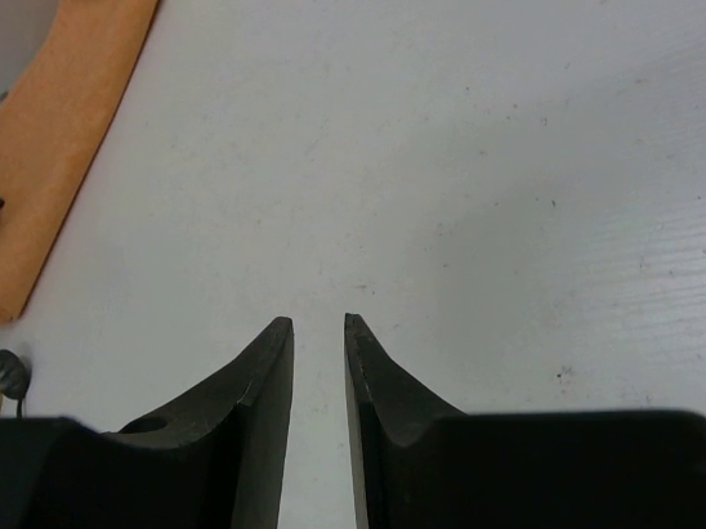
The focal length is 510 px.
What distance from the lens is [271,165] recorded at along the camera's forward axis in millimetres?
359

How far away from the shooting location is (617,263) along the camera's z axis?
219mm

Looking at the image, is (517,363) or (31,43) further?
(31,43)

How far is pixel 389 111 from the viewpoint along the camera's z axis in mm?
309

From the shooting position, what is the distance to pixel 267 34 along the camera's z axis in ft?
1.301

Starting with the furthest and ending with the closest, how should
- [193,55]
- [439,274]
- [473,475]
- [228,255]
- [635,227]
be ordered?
[193,55] > [228,255] > [439,274] > [635,227] > [473,475]

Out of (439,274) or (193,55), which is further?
(193,55)

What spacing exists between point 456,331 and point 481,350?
0.051ft

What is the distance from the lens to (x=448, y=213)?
0.888 feet

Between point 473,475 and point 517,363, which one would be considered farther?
point 517,363

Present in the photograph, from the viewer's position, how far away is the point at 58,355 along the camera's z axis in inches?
18.68

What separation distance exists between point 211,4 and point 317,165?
23.6 cm

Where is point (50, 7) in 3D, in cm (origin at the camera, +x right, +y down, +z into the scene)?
(-36.0, -30.7, 58.6)

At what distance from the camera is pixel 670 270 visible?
20.8cm

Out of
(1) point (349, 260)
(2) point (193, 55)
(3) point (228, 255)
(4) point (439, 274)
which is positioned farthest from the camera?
(2) point (193, 55)

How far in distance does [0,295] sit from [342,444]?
1.493 feet

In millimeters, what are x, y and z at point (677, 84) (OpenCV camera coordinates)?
(140, -78, 222)

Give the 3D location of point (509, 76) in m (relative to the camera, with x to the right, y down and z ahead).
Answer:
(0.082, -0.099, 0.269)

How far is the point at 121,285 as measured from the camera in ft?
1.433

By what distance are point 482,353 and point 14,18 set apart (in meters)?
0.689

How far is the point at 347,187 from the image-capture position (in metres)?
0.315

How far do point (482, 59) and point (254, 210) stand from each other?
0.177 m

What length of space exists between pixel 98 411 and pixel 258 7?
0.360 meters
